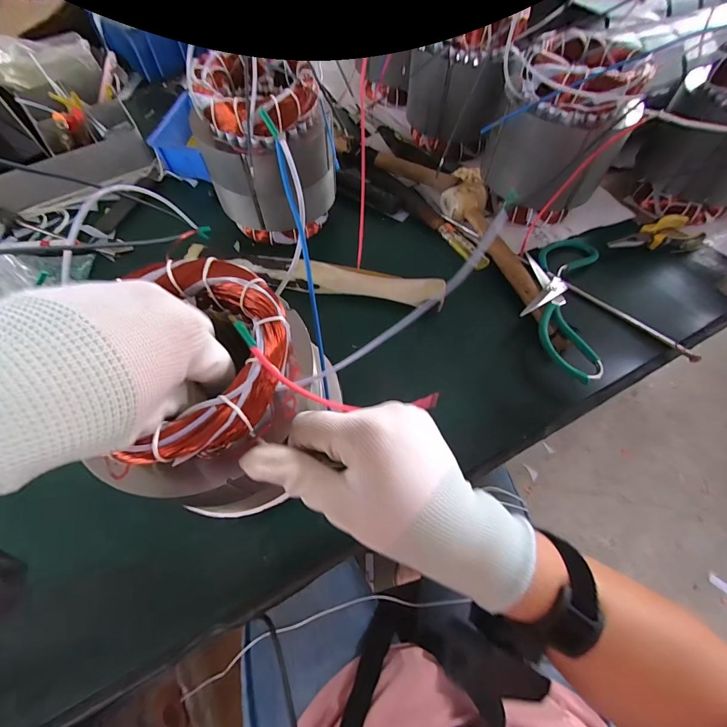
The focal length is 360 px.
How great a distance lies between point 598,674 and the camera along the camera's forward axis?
21.2 cm

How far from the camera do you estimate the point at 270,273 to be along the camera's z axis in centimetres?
44.9

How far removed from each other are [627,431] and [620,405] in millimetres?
100

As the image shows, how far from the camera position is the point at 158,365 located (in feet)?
0.51

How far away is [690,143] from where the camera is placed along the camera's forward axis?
46.3 centimetres

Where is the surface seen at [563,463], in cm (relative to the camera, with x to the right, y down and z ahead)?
(64.0, 32.1, 115.6)

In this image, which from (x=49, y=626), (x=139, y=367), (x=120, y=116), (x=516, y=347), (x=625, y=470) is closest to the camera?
(x=139, y=367)

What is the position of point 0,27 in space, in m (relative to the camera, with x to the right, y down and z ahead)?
(-0.798, -0.739, 0.794)

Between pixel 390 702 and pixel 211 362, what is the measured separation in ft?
1.25

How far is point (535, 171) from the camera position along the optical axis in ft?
1.50

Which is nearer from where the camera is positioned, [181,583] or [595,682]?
[595,682]

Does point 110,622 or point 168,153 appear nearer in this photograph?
point 110,622

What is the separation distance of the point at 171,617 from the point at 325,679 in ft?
0.73

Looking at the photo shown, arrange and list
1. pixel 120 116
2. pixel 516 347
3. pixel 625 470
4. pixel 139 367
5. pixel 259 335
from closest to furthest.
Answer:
pixel 139 367 → pixel 259 335 → pixel 516 347 → pixel 120 116 → pixel 625 470

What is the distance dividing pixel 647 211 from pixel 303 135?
1.717 feet

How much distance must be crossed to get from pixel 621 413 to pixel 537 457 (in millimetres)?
437

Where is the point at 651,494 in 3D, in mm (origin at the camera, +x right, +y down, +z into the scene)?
(857, 391, 1075)

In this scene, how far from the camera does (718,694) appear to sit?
20.0cm

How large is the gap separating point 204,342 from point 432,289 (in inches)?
12.50

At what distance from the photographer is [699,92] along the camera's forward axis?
1.520 ft

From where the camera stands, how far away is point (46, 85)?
515 millimetres

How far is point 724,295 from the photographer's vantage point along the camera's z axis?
466mm

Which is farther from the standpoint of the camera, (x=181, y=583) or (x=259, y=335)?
(x=181, y=583)
